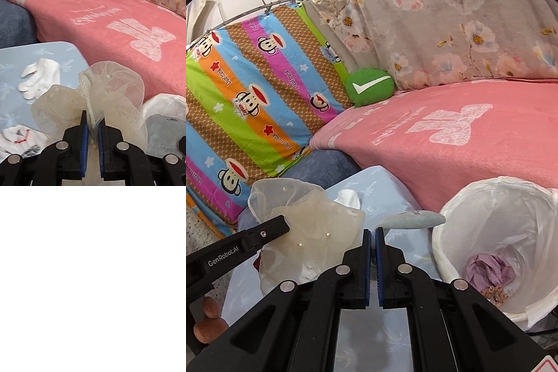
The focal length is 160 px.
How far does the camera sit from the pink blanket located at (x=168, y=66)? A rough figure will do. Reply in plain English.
Estimated at 42 centimetres.
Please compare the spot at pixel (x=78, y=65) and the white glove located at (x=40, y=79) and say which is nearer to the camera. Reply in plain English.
The white glove located at (x=40, y=79), by the look of it.
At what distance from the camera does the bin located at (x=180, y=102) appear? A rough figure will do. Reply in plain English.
Roughly 38 centimetres from the viewpoint.
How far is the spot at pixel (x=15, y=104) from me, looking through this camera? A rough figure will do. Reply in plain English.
Approximately 30 centimetres.
